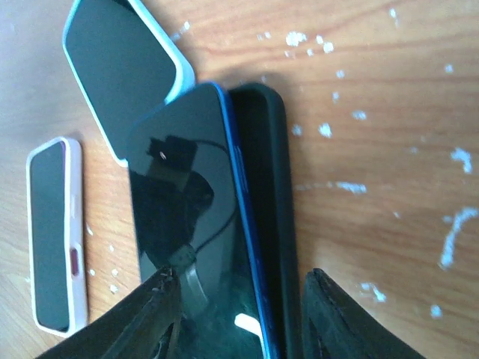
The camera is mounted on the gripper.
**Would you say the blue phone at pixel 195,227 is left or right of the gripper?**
The blue phone at pixel 195,227? left.

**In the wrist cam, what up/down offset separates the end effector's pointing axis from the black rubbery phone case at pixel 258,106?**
I'd say 4.3 cm up.

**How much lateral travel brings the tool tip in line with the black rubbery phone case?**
About 0.6 cm to the right, I think.

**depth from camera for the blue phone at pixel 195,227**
About 12.9 cm from the camera.

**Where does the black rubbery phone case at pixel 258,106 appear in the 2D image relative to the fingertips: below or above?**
The black rubbery phone case at pixel 258,106 appears above the fingertips in the 2D image.

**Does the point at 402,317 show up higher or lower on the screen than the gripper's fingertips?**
In the shot, the point at 402,317 appears lower than the gripper's fingertips.

